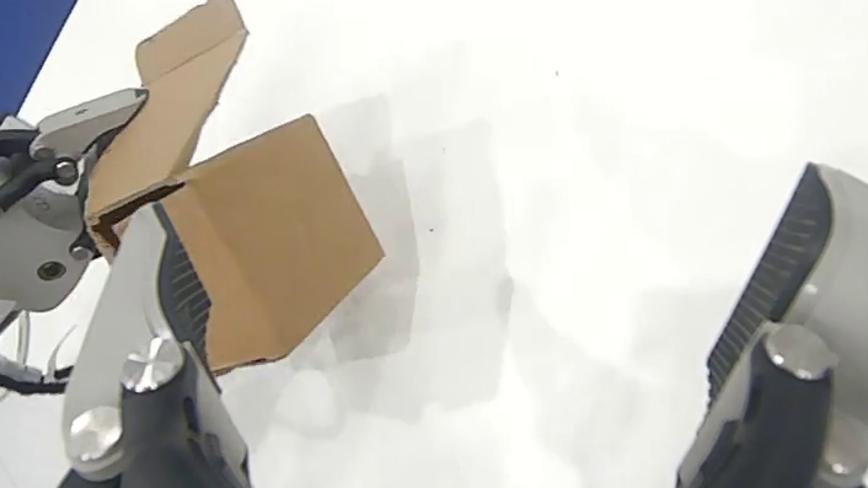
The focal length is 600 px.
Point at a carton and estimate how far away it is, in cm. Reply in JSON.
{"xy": [277, 236], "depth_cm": 25.1}
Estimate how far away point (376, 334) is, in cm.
32.6
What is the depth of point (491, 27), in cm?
36.0
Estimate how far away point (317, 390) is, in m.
0.331
